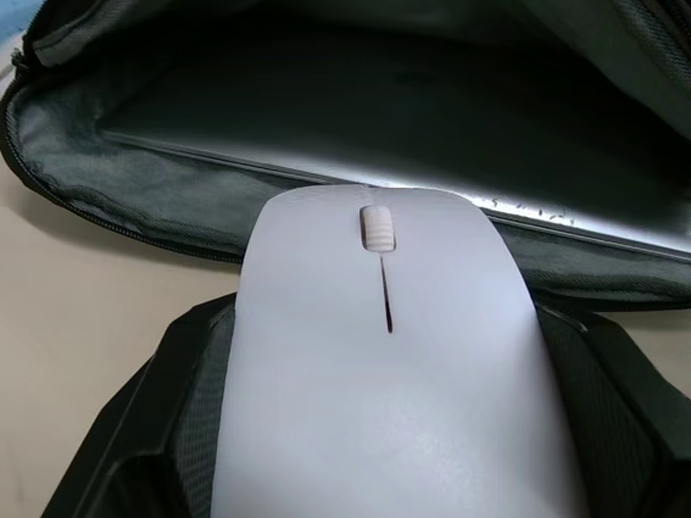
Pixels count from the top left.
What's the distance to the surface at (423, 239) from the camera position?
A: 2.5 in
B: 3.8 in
B: 3.8 in
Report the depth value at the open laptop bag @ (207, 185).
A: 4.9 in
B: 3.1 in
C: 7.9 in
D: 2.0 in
C: 7.9 in
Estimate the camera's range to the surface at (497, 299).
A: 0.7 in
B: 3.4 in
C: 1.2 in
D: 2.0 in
B: 3.4 in
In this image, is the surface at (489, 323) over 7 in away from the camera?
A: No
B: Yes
A: No
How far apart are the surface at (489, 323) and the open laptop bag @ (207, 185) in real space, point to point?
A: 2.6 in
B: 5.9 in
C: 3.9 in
B: 5.9 in
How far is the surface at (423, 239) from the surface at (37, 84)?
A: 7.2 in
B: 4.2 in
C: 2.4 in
A: 7.2 in
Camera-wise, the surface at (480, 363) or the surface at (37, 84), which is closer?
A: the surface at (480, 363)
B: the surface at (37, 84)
A: the surface at (480, 363)
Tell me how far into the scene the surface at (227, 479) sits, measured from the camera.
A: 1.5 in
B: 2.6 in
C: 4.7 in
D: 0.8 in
B: 2.6 in
